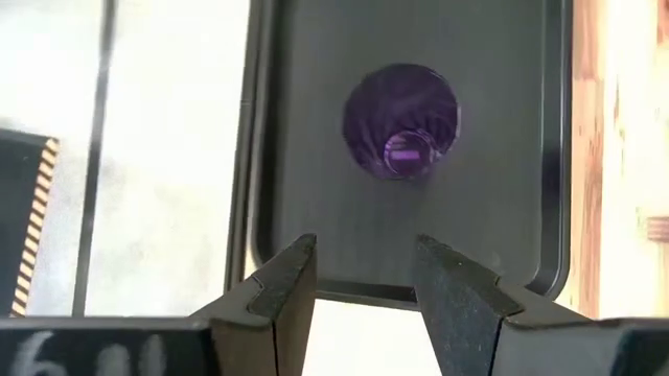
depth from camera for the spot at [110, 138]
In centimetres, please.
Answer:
approximately 159.7 cm
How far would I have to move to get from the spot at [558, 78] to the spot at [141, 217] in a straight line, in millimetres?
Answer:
approximately 1634 mm
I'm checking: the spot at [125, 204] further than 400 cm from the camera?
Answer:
no
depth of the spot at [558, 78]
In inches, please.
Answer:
approximately 14.2 in
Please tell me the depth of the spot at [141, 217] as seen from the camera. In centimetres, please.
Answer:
approximately 152.2 cm
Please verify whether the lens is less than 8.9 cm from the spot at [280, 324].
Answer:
yes
